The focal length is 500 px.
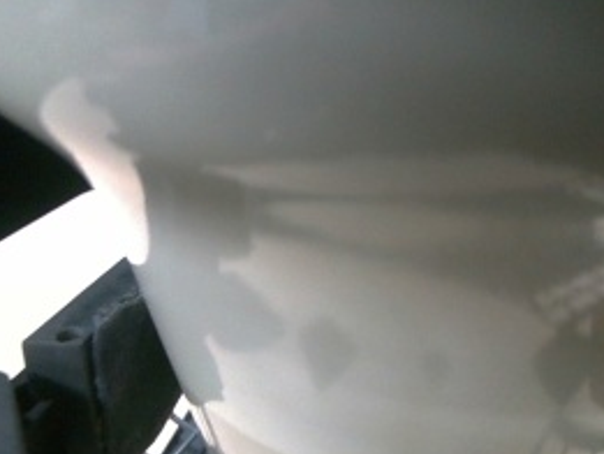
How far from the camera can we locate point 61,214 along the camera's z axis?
0.51 metres

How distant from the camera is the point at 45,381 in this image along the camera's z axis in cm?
6.9

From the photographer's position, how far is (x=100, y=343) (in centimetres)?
6.9

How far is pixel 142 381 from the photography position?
3.03 inches

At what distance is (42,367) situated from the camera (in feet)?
0.22

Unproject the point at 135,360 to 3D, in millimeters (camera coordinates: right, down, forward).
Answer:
(-23, 19, 75)

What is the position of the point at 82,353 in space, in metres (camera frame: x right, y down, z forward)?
(-0.027, 0.016, 0.067)

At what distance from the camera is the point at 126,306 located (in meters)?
0.07

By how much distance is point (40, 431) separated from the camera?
67mm

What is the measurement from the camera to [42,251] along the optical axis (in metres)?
0.46

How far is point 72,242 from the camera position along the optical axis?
0.47 metres

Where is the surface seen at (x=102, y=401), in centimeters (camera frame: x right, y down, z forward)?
(-2.6, 2.3, 7.0)
